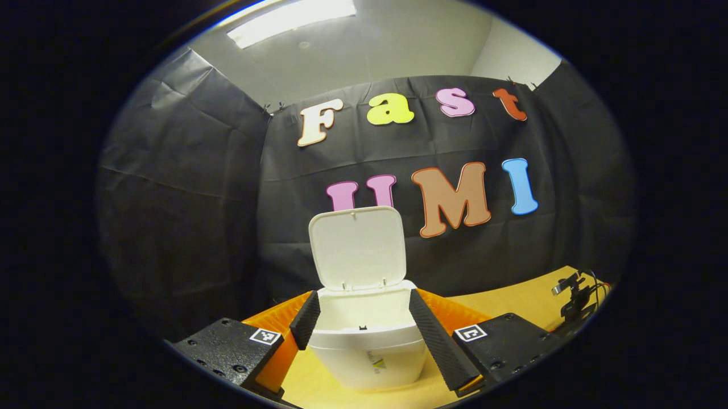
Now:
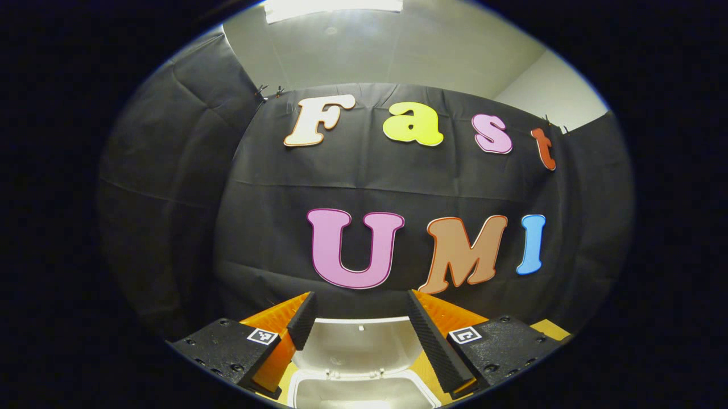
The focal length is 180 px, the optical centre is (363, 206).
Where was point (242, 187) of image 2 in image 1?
[273, 182]
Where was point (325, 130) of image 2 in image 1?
[325, 129]
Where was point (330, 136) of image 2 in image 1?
[330, 132]
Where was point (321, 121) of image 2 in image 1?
[321, 123]
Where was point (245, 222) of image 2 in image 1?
[280, 207]
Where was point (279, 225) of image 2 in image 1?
[307, 202]
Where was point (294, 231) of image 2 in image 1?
[318, 206]
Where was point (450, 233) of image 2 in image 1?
[432, 180]
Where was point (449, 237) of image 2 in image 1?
[432, 183]
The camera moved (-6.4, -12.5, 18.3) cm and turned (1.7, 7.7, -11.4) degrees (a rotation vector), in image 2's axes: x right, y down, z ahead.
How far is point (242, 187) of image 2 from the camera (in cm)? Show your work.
Same point in image 1: (273, 182)
Lens distortion: too large to triangulate
Depth by eye ≈ 56.0 cm
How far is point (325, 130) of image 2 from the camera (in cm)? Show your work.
Same point in image 1: (325, 129)
Lens distortion: too large to triangulate
Depth by eye ≈ 60.2 cm
